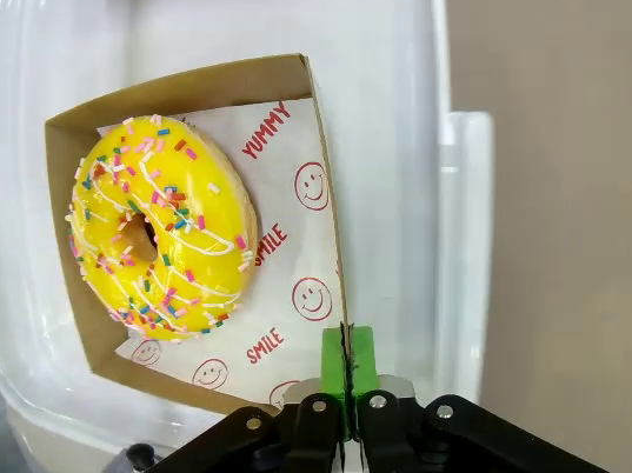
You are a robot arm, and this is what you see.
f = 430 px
Point column 497, row 20 is how far from the camera (inches)? Tell me briefly.
=> Somewhere near 6.2 inches.
The brown carton located at column 185, row 94 is how far from the camera (inches)? Tell me briefly.
=> Somewhere near 6.4 inches.
The yellow sprinkled donut located at column 163, row 230 is how far from the camera (inches)? Tell me briefly.
=> Somewhere near 6.1 inches.
Point column 190, row 160 is how far from the camera (inches)? Tell me briefly.
=> Somewhere near 5.8 inches.
